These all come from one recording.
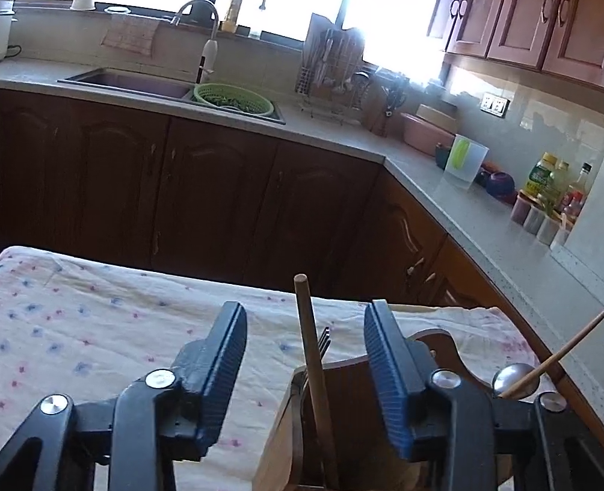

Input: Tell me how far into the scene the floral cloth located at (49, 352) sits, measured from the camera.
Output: 28.8 cm.
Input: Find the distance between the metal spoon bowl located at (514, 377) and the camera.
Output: 21.8 cm.
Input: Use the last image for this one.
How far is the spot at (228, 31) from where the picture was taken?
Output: 137.6 cm.
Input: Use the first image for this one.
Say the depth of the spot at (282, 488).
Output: 15.7 cm.
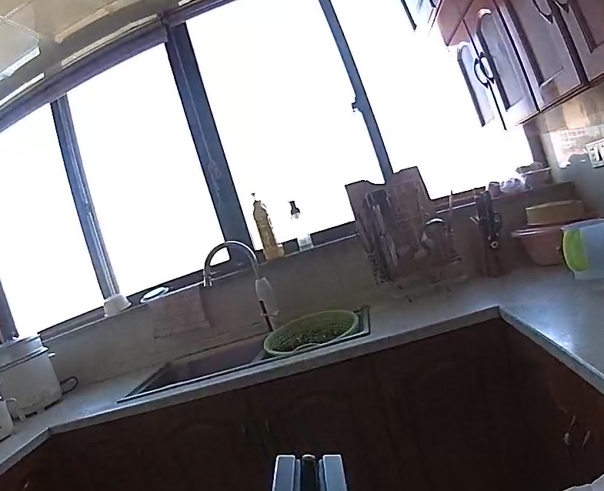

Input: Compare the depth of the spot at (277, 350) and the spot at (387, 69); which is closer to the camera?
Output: The spot at (277, 350).
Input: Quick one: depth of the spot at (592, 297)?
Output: 93.2 cm.
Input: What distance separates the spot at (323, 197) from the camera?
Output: 191.2 cm.
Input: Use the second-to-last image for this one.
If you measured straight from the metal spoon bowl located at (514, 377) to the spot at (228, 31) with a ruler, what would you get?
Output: 160.2 cm.
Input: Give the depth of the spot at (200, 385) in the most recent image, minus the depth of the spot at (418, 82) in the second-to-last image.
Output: -38.1 cm.
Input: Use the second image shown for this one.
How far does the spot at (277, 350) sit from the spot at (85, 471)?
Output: 75.8 cm.
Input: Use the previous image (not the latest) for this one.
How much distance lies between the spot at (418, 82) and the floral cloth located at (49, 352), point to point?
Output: 180.8 cm.
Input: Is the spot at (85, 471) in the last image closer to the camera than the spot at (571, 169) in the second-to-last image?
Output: Nope.
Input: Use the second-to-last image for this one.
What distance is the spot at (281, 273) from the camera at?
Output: 139.8 cm.
